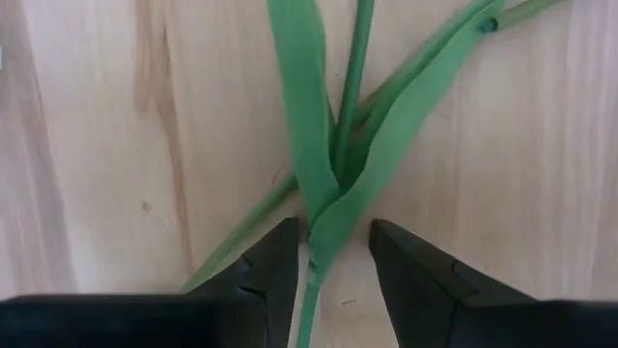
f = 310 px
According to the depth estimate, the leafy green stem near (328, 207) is 9.6cm from the camera.
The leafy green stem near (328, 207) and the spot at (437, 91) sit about 4.6cm from each other.
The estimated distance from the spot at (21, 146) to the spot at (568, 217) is 18.0cm.
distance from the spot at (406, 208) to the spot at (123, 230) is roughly 9.9cm
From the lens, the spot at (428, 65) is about 8.6cm away.
